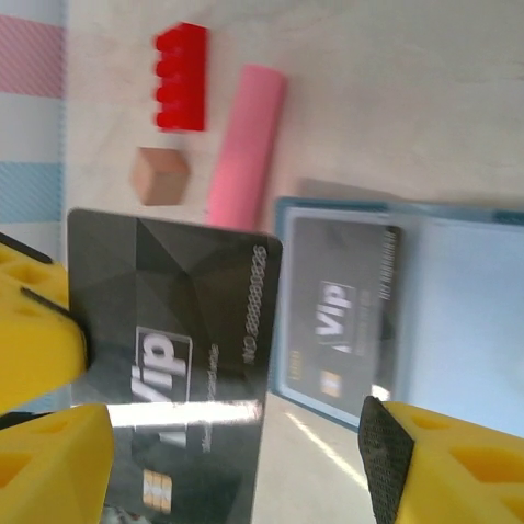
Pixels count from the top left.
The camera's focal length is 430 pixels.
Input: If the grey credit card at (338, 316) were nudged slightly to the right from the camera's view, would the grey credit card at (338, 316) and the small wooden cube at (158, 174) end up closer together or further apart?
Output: further apart
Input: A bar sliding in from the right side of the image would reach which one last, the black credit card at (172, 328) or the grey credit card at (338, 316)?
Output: the black credit card
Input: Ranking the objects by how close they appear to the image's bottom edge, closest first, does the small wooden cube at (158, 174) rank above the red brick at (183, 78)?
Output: yes
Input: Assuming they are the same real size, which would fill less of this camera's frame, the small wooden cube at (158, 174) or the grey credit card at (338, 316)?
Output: the small wooden cube
